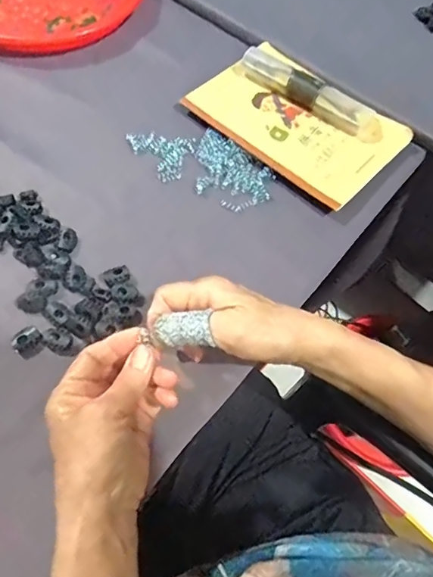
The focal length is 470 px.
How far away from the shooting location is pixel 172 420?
0.37m

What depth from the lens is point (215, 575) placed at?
1.117ft

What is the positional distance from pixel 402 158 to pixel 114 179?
11.99 inches

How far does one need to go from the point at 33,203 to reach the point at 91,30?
27.1cm

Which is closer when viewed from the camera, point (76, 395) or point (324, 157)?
point (76, 395)

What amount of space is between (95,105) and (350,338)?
369 mm

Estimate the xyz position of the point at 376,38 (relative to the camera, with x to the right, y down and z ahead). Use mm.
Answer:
(224, -350, 634)

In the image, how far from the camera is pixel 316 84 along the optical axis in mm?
492

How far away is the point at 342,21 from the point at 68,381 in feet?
2.08

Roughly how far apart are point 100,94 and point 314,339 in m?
0.37

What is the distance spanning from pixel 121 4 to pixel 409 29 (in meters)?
0.38

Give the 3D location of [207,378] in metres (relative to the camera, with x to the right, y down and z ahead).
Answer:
(-0.007, 0.071, 0.380)

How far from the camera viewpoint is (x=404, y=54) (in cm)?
61.2

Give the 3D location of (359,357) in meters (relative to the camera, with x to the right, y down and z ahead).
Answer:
(0.101, 0.048, 0.333)

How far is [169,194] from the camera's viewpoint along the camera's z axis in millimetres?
457

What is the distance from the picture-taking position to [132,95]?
0.52 m

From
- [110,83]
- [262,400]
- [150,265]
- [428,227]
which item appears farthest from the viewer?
[428,227]

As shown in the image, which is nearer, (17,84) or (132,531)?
(132,531)

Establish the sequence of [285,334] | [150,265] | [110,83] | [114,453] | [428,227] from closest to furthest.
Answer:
[114,453], [285,334], [150,265], [110,83], [428,227]

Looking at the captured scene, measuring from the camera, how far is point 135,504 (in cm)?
29.7

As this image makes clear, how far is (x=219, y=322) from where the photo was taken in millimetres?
311

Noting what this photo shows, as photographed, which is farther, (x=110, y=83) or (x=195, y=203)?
(x=110, y=83)

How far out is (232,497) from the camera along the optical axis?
1.381 feet
